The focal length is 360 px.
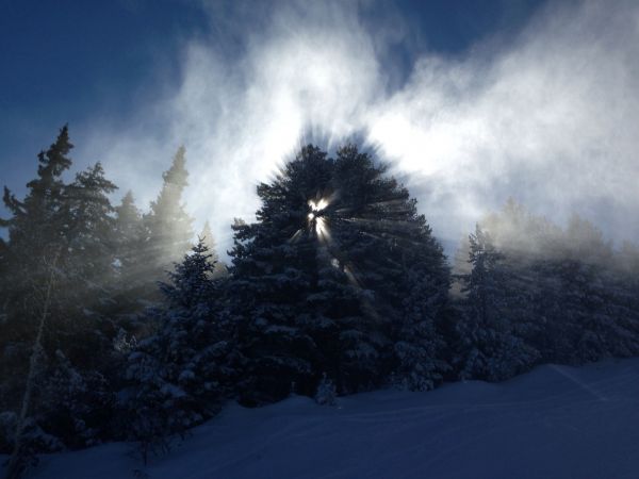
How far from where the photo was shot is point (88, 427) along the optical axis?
46.6 feet

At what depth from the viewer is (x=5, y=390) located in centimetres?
1461

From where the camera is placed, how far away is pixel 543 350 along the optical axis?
2595 centimetres

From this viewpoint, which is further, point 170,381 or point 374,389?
point 374,389

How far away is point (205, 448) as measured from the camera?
10977mm

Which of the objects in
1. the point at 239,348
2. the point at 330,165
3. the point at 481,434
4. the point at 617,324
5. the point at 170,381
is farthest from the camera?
the point at 617,324

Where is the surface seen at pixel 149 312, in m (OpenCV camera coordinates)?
(-6.83, 2.93, 14.42)

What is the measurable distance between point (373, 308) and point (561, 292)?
17145 mm

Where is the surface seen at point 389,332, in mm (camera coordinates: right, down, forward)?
(4057, 5420, 20875)

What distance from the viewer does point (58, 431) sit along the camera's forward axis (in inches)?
550

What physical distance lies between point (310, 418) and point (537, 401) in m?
8.03

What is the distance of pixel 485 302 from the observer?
22.1 metres

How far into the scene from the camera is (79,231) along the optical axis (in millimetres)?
23281

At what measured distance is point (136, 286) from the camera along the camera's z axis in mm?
25781

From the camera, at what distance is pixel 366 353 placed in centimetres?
1706

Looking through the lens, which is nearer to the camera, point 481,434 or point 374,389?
point 481,434

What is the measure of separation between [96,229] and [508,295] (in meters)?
28.6

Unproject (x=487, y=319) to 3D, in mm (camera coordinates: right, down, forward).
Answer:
(10143, 4862, 21703)

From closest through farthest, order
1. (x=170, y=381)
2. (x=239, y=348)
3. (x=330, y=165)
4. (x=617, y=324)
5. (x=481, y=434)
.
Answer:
(x=481, y=434) < (x=170, y=381) < (x=239, y=348) < (x=330, y=165) < (x=617, y=324)

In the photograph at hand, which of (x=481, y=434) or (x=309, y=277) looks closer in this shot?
(x=481, y=434)

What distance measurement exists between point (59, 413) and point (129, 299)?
11.8m

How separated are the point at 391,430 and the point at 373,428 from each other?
1.75 ft

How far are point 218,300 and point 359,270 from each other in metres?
8.02
